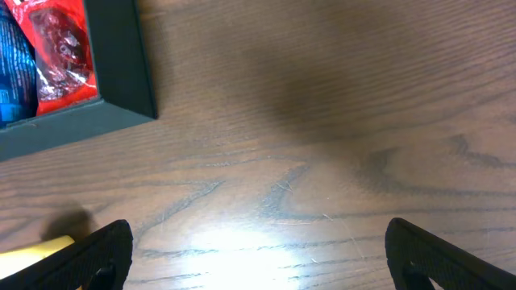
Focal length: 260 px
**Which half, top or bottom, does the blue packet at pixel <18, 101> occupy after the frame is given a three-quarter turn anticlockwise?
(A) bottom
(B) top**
B

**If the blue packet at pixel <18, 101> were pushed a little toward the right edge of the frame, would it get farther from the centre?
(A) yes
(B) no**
B

